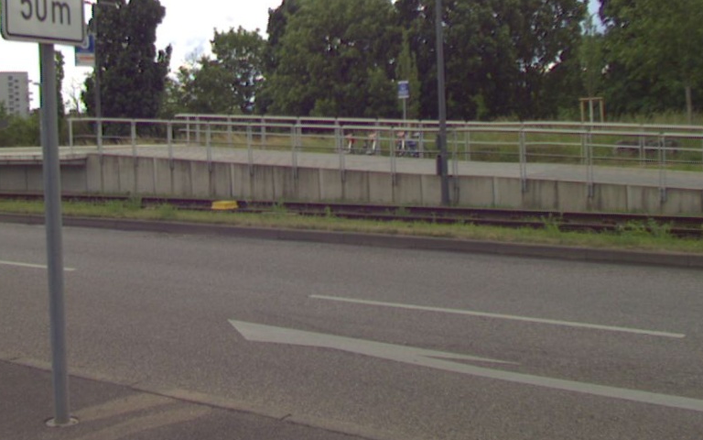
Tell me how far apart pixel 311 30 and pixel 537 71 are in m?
13.2

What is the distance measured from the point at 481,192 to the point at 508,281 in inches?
366

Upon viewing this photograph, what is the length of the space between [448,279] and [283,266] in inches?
73.4

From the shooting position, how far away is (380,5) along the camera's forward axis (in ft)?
152

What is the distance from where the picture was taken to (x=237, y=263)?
10.3 meters

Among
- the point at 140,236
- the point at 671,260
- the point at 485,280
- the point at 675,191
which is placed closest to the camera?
the point at 485,280

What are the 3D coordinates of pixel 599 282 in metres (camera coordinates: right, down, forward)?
(2.26, 0.54, 9.08)

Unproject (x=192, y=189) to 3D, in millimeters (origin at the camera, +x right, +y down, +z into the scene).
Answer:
(-3819, -690, 21717)

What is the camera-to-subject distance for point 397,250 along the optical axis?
11.3m

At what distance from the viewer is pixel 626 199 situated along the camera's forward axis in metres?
17.0

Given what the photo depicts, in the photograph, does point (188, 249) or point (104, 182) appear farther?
point (104, 182)

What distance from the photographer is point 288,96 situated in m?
43.5

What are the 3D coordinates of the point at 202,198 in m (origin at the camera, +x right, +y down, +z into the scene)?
(-3.54, -0.49, 21.52)

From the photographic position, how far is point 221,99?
135ft

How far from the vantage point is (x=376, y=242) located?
1163 centimetres

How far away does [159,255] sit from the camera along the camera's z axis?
36.2ft

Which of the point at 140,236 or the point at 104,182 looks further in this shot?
the point at 104,182

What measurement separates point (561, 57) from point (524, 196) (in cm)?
3051

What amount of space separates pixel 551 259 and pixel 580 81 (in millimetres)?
34387

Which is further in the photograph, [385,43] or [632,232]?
[385,43]

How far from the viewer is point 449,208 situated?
17223 millimetres

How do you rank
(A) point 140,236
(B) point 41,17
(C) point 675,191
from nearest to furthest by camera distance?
(B) point 41,17 → (A) point 140,236 → (C) point 675,191

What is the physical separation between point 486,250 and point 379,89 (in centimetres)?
3170
